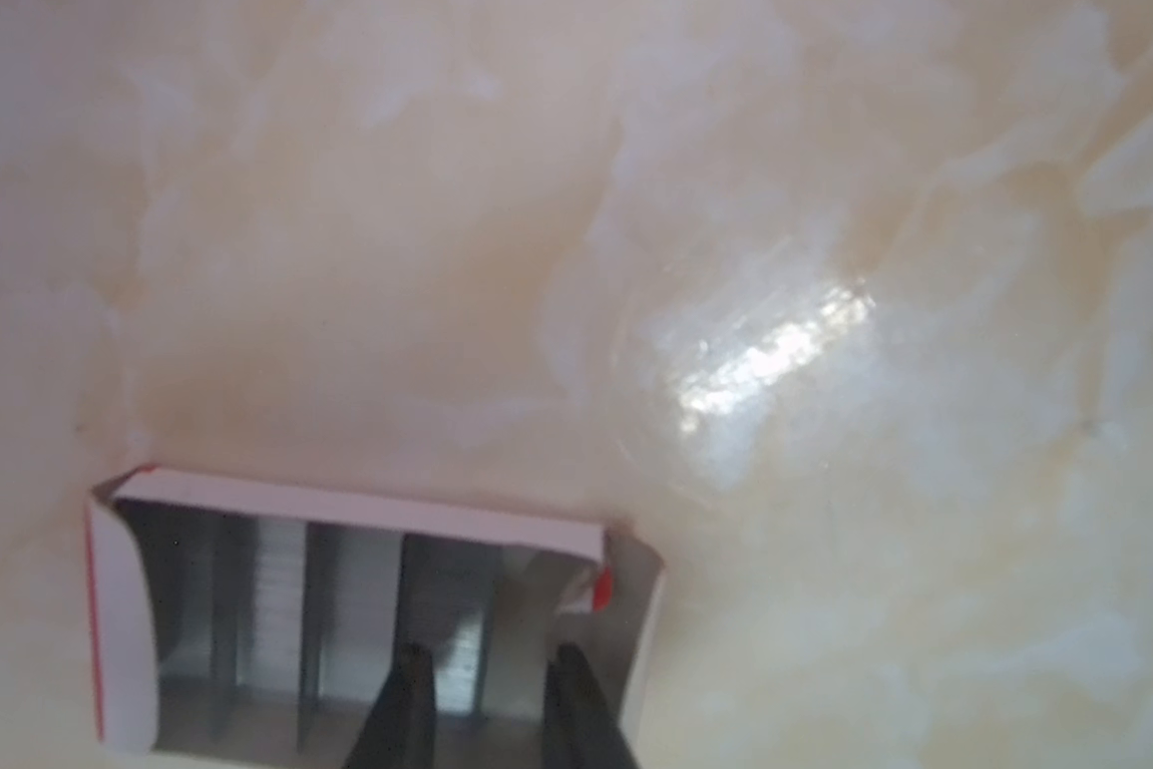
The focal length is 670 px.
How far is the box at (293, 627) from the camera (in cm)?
9.1
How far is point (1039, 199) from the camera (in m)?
0.085
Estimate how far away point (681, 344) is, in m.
0.091
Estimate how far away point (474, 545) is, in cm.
9.6
